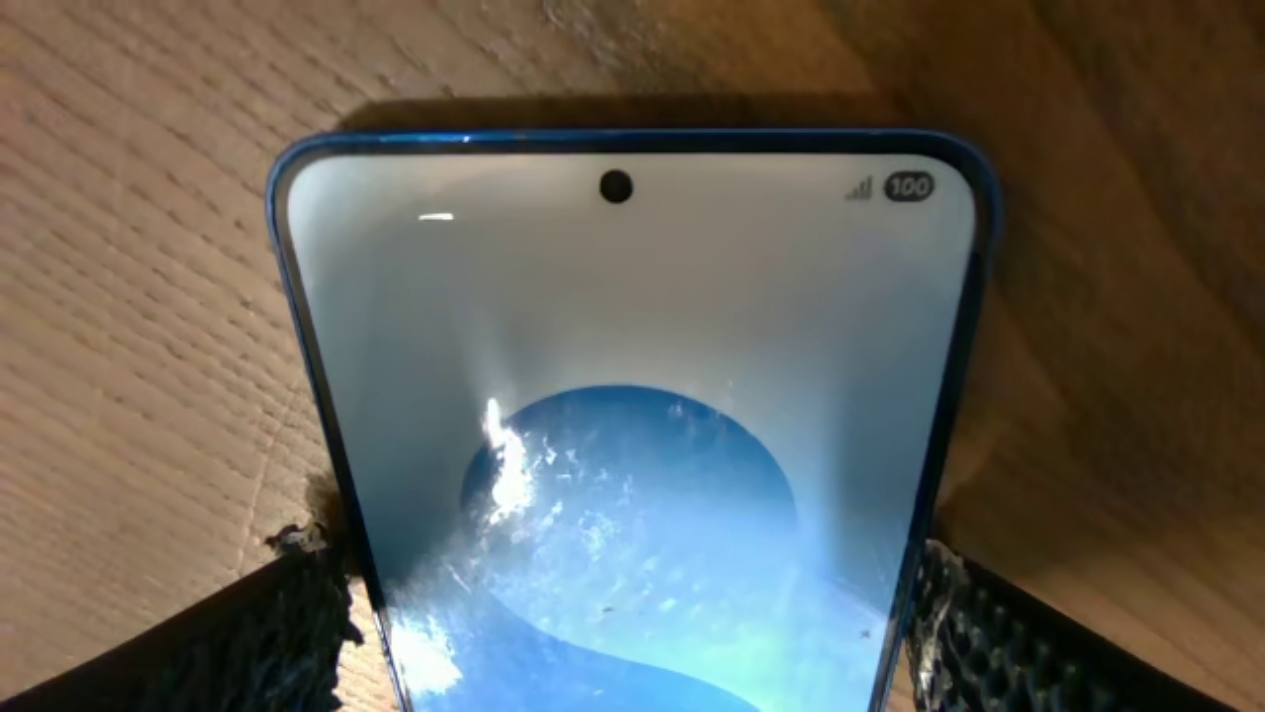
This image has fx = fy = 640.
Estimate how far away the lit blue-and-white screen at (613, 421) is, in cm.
7.7
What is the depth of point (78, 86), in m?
0.073
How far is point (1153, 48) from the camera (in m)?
0.064
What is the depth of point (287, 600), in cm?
7.9
